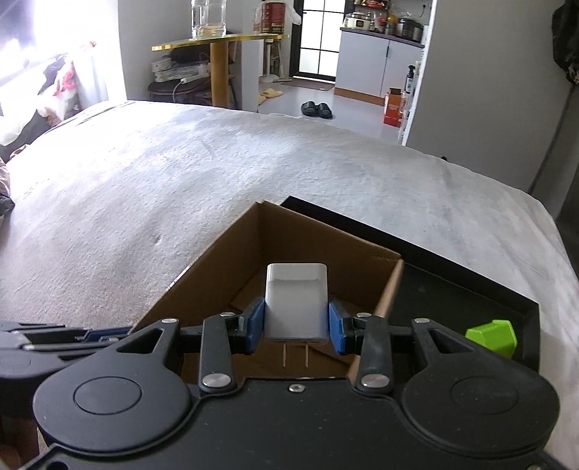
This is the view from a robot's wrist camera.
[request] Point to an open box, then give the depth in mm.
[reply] (290, 250), 301 millimetres
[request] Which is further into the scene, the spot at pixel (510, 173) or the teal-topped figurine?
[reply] not found
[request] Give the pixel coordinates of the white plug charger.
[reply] (297, 304)
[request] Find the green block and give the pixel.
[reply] (494, 336)
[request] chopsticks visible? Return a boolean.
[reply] false
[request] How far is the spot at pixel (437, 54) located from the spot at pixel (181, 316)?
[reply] 1646 millimetres
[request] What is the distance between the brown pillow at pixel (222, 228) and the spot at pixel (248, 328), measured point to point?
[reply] not in the image
